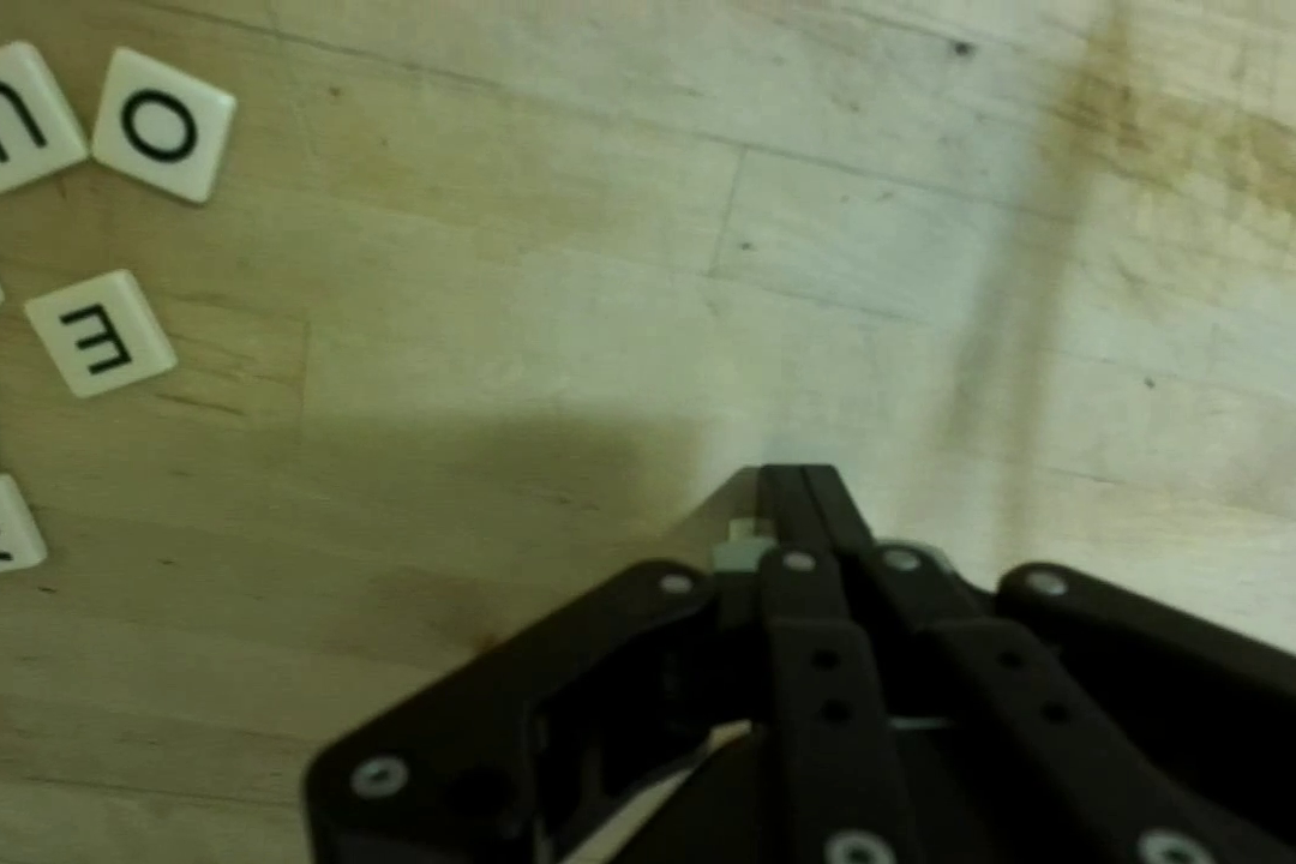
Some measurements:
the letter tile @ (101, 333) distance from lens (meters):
0.15
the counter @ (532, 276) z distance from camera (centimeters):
16
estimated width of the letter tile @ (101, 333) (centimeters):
2
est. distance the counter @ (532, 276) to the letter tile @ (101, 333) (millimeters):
76
